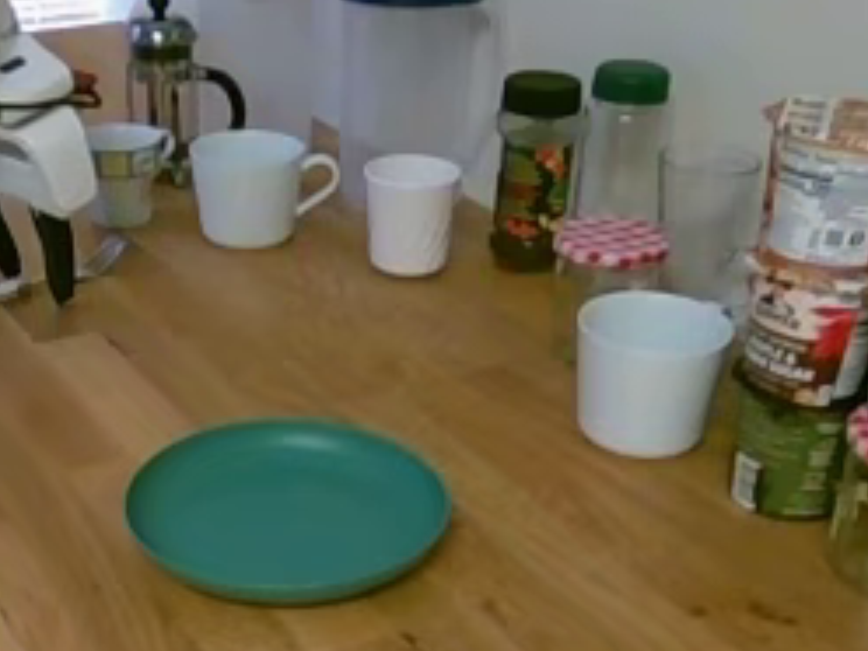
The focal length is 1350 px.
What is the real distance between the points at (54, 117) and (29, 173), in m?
0.047
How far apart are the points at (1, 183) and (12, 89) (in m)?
0.102
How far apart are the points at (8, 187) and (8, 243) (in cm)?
11.3
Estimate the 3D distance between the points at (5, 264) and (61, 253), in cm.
10.3
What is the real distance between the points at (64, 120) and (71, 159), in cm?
2.7
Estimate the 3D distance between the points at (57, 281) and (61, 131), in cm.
14.2
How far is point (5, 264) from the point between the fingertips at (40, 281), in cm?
4.0
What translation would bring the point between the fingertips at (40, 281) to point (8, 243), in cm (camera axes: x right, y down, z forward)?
-2.8, -3.4, 0.9
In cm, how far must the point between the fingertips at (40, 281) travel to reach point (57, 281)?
5.5
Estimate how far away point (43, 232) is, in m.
1.051
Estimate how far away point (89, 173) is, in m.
0.999
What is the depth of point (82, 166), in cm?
99.3
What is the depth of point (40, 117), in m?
0.969
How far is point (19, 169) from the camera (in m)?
1.005
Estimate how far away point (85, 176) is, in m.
0.998
